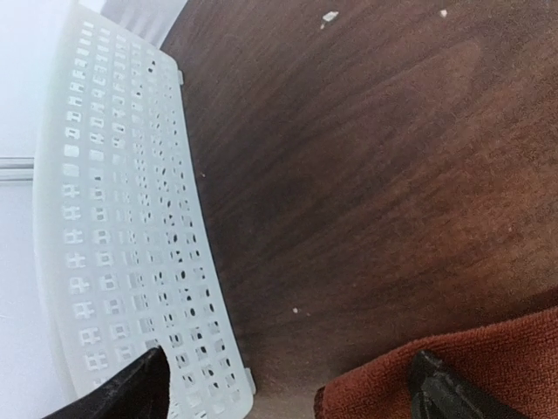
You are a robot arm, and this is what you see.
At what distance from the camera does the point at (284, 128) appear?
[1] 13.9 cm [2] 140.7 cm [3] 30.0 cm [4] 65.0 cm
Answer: 1
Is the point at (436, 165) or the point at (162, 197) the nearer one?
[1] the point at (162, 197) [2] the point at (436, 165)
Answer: 2
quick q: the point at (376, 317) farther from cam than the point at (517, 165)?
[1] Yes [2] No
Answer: 1
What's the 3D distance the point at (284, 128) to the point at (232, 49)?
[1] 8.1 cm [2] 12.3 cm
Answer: 1
